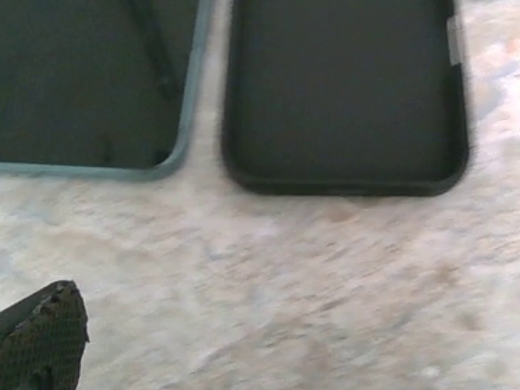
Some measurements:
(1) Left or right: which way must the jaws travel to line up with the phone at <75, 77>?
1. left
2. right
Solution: 1. left
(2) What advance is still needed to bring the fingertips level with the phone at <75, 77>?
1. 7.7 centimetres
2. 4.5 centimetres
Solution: 1. 7.7 centimetres
